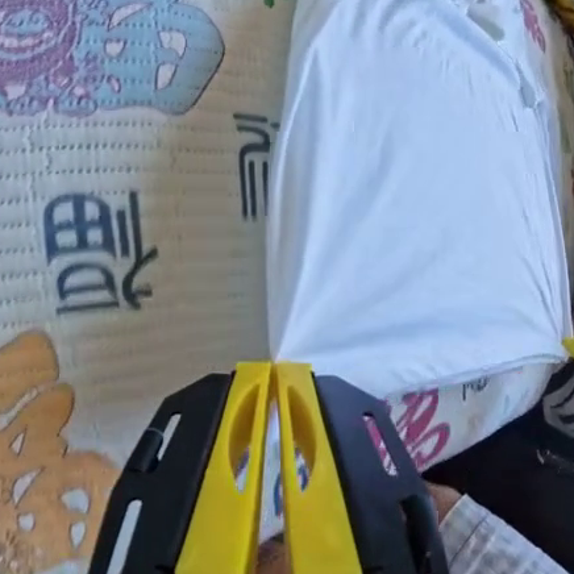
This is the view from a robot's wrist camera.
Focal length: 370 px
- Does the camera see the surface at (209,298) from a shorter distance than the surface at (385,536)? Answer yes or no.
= No
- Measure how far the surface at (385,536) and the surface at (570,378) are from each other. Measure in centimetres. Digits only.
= 83.1
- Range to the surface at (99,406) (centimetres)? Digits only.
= 20.3
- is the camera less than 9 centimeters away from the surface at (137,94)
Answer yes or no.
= No
